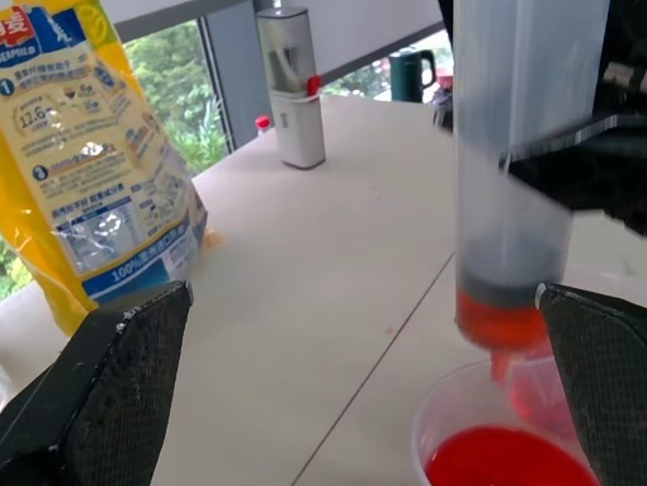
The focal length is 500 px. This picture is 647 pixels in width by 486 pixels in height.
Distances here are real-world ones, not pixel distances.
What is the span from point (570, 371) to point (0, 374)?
14.50 inches

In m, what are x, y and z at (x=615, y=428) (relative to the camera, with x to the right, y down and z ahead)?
(0.045, 0.028, 0.076)

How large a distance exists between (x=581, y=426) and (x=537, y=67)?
9.6 cm

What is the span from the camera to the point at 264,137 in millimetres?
747

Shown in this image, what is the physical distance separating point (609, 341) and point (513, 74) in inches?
3.51

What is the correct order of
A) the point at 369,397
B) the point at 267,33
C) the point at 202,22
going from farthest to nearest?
the point at 202,22 > the point at 267,33 > the point at 369,397

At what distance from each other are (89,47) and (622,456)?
0.487 metres

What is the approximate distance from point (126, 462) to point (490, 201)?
12.8 cm

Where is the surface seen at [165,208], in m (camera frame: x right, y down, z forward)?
(-0.126, -0.027, 0.400)

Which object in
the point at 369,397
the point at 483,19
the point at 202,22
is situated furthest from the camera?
the point at 202,22

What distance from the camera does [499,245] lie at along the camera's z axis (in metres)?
0.165

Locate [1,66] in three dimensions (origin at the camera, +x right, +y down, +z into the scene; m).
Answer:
(-0.198, -0.109, 0.306)

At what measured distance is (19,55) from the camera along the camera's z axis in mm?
314

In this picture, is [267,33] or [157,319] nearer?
[157,319]

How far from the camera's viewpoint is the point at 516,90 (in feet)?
0.463

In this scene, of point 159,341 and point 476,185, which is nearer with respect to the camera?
point 159,341

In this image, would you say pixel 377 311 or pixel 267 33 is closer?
pixel 377 311

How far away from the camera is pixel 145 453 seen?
0.244 ft

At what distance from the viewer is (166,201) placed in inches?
15.88

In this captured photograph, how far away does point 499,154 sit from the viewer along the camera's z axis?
0.150m

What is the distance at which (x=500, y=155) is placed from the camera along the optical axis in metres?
0.149

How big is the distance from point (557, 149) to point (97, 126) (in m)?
0.323

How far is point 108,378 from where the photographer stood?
0.066m
